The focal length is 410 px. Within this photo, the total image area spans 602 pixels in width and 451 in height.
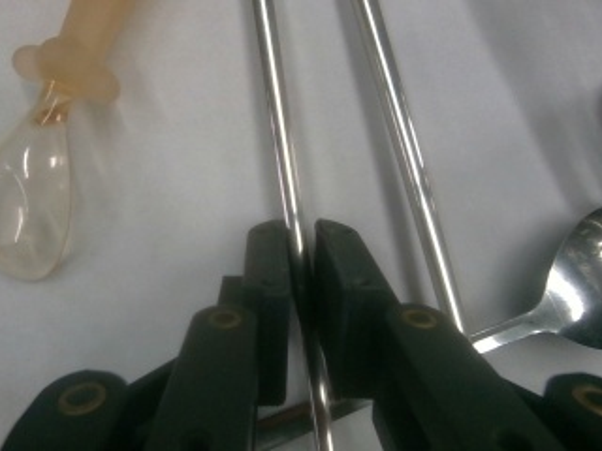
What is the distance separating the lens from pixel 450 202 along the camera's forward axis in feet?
0.399

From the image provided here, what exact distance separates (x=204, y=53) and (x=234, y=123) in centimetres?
2.2

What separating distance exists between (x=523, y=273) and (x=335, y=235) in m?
0.067

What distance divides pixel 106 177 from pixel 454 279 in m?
0.101

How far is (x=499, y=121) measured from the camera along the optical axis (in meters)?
0.126

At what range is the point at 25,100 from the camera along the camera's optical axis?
0.350 ft

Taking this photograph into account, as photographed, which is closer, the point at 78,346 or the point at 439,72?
the point at 78,346

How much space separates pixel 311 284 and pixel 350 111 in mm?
55

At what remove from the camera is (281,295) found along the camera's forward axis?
0.232 ft

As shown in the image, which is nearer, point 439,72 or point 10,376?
point 10,376

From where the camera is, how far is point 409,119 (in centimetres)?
12.2

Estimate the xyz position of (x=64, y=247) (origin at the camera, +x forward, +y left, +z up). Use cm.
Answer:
(10.5, 6.4, -0.6)

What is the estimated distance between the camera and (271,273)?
0.252ft

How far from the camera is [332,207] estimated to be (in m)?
0.117

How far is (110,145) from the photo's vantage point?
109 mm

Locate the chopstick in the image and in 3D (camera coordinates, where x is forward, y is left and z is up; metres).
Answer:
[283, 141], at (0.115, 0.005, 0.023)

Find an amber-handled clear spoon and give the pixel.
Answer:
(31, 202)

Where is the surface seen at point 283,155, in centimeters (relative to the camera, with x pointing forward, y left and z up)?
(11.5, 0.5, 2.0)

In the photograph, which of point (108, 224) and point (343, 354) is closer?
point (343, 354)
